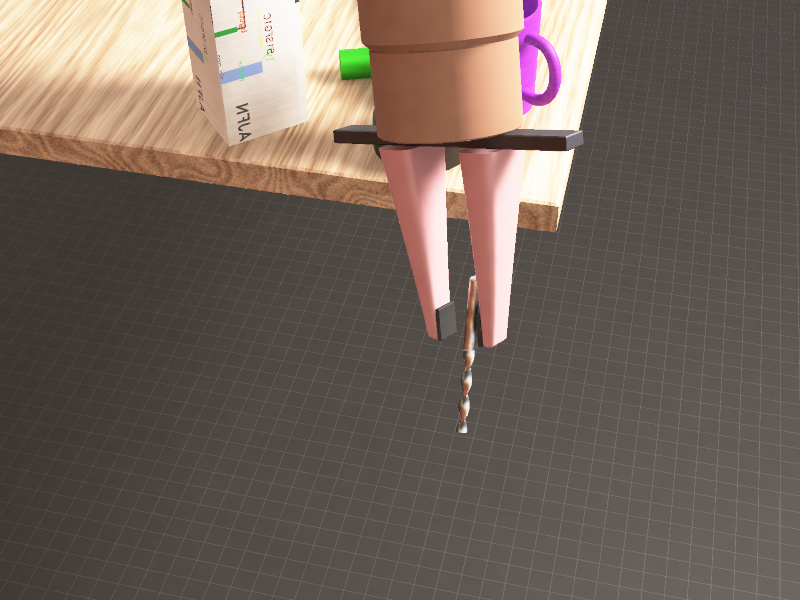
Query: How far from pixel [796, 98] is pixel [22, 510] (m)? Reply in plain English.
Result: 1.69 metres or so.
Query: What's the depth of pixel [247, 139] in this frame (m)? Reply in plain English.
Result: About 0.97 metres.
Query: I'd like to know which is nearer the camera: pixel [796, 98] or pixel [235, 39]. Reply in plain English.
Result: That's pixel [235, 39].
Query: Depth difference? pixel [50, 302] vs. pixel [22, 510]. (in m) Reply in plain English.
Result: By about 0.31 metres.
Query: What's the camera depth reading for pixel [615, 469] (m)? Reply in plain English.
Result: I'd say 1.68 metres.
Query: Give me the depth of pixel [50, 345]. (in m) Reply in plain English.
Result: I'd estimate 1.88 metres.
